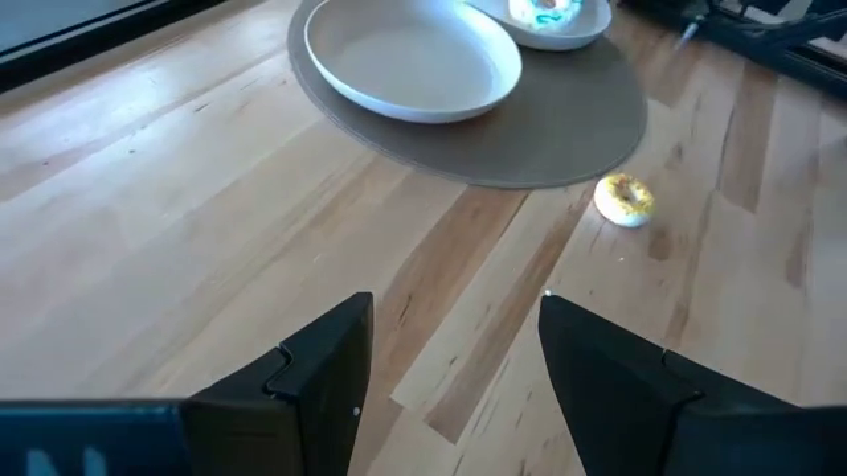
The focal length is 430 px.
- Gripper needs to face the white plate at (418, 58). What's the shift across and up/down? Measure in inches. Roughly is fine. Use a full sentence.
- Getting the TCP in line with the white plate at (418, 58) takes 1 in to the left and 3 in up.
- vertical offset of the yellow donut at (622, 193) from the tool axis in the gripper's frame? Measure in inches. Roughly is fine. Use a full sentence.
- The up/down move of the end effector in its own frame that lines it up with the yellow donut at (622, 193) is 1 in down.
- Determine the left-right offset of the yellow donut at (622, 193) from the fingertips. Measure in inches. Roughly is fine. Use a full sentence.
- For the fingers to line up with the yellow donut at (622, 193), the hand should shift 6 in to the right.
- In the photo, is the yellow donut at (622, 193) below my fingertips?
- No.
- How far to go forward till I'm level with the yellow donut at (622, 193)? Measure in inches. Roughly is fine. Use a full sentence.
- Along the gripper's pointing direction, the yellow donut at (622, 193) lies ahead of the fingertips by 10 in.
